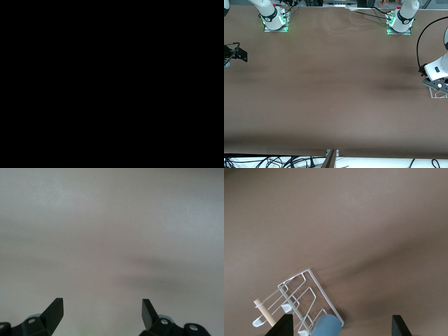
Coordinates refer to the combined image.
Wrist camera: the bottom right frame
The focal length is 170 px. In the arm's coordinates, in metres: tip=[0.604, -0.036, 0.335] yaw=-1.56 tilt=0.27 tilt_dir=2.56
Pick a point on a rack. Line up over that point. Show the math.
Rack: at (311, 298)
Going straight down, the gripper lands at: (368, 239)
Offset right in the picture ~ -0.185 m
Offset up in the picture ~ -0.201 m
Picture right, in the arm's axes = (cos(yaw), sin(yaw)) = (cos(-1.56), sin(-1.56)) = (0.011, -1.000)
Picture up, in the arm's axes = (-sin(yaw), cos(yaw)) = (1.000, 0.011)
Move = offset right * picture right + offset up * picture up = -0.185 * (0.011, -1.000) + (-0.201) * (1.000, 0.011) = (-0.203, 0.183) m
Goal = tip + move = (0.604, -0.036) + (-0.203, 0.183) = (0.401, 0.147) m
Distance to move = sqrt((-0.203)**2 + 0.183**2) = 0.273 m
Lined up to begin with (within 0.02 m)? 0.273 >= 0.02, so no
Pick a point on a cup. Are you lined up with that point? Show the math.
Cup: at (323, 335)
Going straight down, the gripper lands at: (368, 239)
Offset right in the picture ~ -0.103 m
Offset up in the picture ~ -0.226 m
Picture right, in the arm's axes = (cos(yaw), sin(yaw)) = (cos(-1.56), sin(-1.56)) = (0.011, -1.000)
Picture up, in the arm's axes = (-sin(yaw), cos(yaw)) = (1.000, 0.011)
Move = offset right * picture right + offset up * picture up = -0.103 * (0.011, -1.000) + (-0.226) * (1.000, 0.011) = (-0.227, 0.101) m
Goal = tip + move = (0.604, -0.036) + (-0.227, 0.101) = (0.377, 0.065) m
Distance to move = sqrt((-0.227)**2 + 0.101**2) = 0.248 m
Lined up (within 0.02 m)? 0.248 >= 0.02, so no
